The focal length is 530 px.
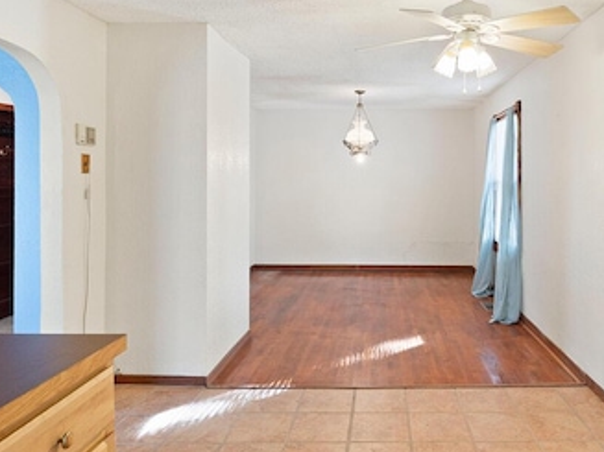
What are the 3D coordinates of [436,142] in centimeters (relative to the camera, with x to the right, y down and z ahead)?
(195, -120, 727)

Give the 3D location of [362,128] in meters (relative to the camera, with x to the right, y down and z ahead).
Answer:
(0.82, -1.28, 6.71)

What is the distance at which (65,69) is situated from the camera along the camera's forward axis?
3125mm

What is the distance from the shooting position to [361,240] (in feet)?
24.8

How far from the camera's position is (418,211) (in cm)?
739

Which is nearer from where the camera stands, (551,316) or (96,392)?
(96,392)

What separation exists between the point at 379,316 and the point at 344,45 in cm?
264

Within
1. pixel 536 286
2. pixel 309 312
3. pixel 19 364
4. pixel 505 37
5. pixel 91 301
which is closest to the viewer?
pixel 19 364

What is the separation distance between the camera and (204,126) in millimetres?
3424

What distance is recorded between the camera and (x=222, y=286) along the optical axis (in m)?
3.82

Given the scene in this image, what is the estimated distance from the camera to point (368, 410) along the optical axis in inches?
120

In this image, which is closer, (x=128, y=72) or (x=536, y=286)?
(x=128, y=72)

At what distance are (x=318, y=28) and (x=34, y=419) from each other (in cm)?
284

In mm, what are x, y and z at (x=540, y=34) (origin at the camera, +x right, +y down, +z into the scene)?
(1623, -1309, 3281)

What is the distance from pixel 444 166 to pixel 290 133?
2.26 m

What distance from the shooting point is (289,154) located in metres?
7.63

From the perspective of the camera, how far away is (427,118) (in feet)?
23.8

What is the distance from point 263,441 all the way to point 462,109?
18.6 feet

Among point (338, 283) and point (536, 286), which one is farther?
point (338, 283)

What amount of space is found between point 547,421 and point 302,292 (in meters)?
3.78

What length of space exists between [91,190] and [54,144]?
401mm

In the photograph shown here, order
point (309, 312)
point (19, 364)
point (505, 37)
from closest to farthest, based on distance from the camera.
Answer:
1. point (19, 364)
2. point (505, 37)
3. point (309, 312)

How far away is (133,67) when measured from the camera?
349 centimetres
